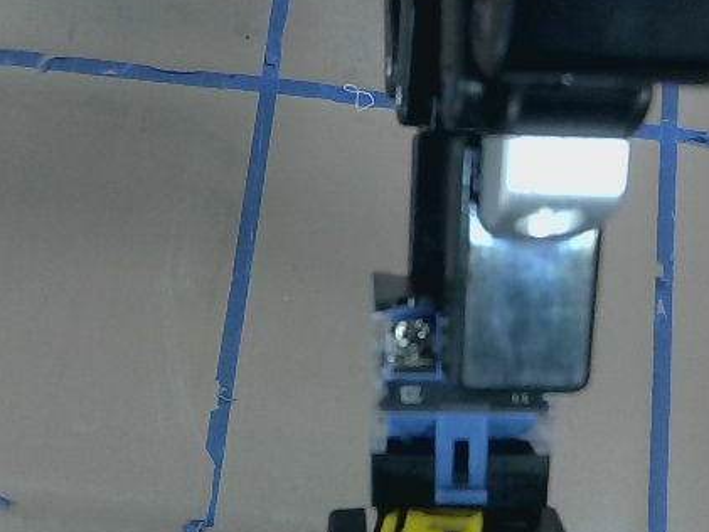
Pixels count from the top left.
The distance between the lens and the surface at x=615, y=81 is 0.089 m.
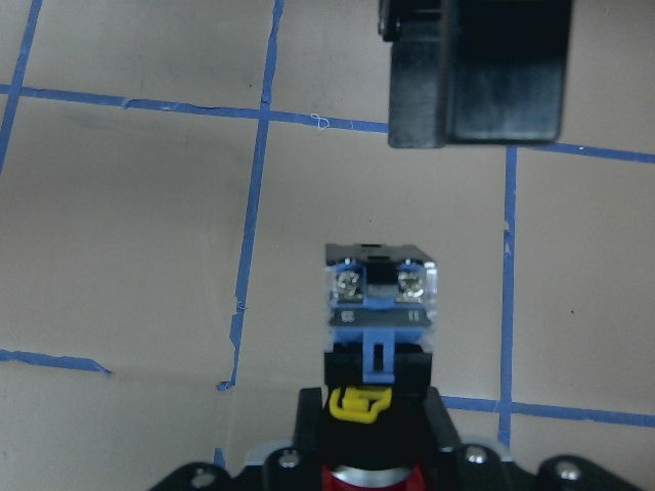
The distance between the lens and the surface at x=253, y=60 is 0.465 m.
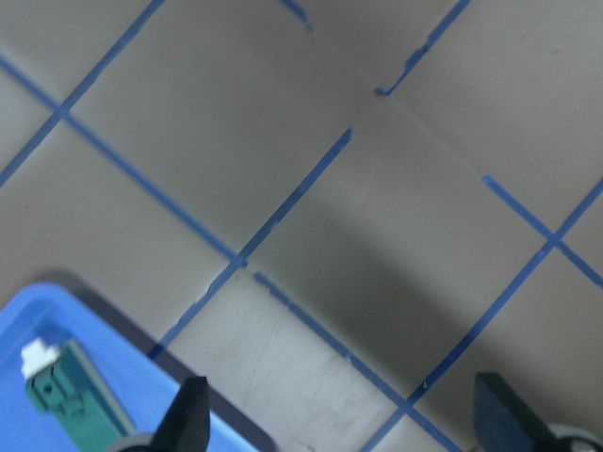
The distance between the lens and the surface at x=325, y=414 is 0.466 m.
